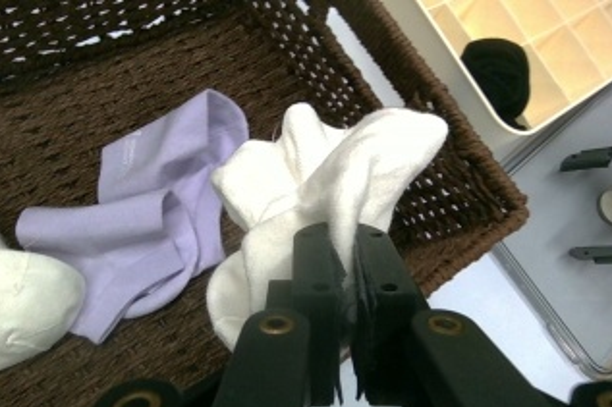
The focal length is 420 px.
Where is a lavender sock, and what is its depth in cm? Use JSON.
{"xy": [149, 215], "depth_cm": 24.3}
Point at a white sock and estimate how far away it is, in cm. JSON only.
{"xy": [323, 184], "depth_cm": 12.3}
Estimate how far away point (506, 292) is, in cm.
35.4
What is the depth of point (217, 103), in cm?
28.1
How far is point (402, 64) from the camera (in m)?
0.236
